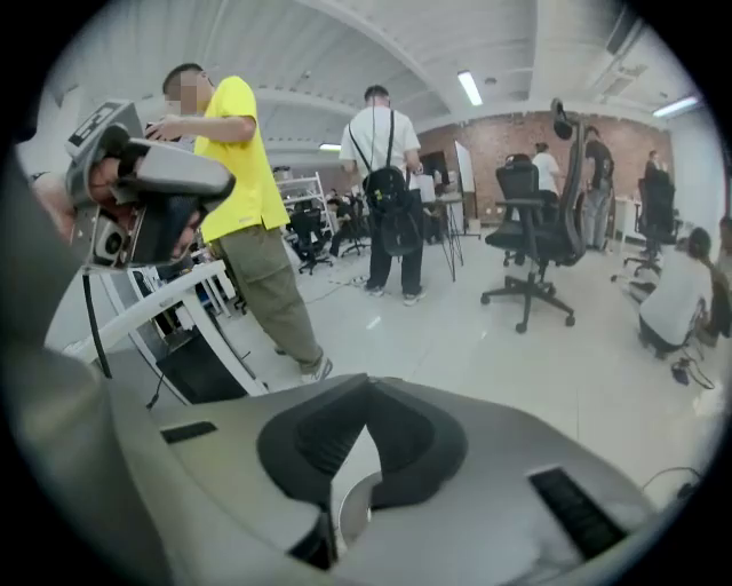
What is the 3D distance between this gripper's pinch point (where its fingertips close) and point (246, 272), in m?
0.669

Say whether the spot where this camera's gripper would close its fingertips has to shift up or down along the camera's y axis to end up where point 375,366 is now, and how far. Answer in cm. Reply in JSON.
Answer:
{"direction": "down", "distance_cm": 38.1}

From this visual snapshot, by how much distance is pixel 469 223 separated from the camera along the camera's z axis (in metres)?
3.310

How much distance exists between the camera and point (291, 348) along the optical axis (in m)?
0.767

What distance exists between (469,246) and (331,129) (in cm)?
397.3

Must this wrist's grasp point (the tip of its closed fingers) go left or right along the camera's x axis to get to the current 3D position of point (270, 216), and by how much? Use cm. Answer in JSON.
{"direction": "left", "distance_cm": 37.5}

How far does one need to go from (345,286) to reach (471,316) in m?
1.405

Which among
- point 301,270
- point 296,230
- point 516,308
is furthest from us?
point 301,270

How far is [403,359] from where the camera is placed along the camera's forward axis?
917mm

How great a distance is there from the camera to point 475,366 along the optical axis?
747 mm

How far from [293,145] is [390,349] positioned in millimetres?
4762

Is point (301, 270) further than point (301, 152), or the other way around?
point (301, 152)

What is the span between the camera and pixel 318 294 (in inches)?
79.59

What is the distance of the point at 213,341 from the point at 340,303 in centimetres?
125.7

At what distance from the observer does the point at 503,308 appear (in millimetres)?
1045

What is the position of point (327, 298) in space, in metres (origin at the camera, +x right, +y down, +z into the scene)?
(-0.428, 0.095, 1.890)

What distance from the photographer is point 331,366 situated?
3.156 feet

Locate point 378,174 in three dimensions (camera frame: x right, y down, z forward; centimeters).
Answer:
(7.1, -68.9, 92.1)

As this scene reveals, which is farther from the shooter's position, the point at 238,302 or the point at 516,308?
the point at 238,302

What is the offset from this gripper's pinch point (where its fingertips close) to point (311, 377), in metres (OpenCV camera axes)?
(-0.281, 0.410, 0.728)

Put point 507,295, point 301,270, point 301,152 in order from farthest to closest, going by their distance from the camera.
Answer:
point 301,152 > point 301,270 > point 507,295

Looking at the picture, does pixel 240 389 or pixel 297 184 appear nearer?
pixel 240 389

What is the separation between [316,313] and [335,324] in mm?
350

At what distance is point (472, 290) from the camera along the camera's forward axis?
135.9cm

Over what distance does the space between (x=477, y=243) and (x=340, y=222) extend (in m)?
2.450

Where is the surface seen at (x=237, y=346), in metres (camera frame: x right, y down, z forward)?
(-1.227, 0.539, 1.380)

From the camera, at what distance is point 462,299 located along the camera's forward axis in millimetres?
1280
